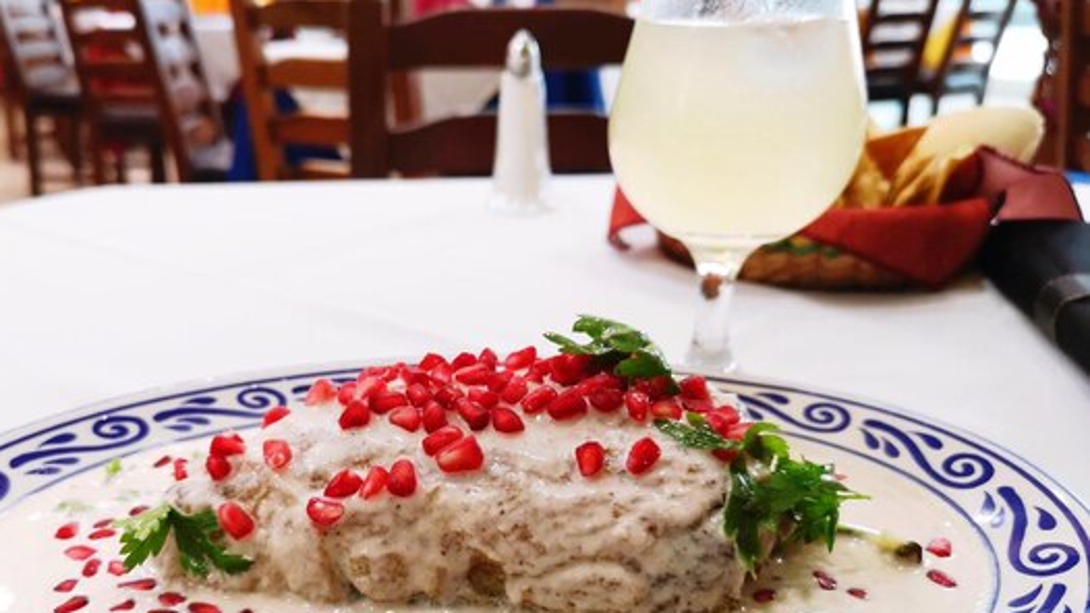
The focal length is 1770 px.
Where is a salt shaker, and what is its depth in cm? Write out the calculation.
Location: (521, 131)
Endpoints: (521, 212), (523, 30)
Apparent size = √((523 - 521)² + (212 - 30)²) = 182 px
True size ≈ 10.4 cm
Distance = focal length · true size / apparent size = 1770 · 10.4 / 182 = 101.1 cm
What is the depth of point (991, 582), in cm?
60.0
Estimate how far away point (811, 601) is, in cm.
59.7
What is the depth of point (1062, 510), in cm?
61.9
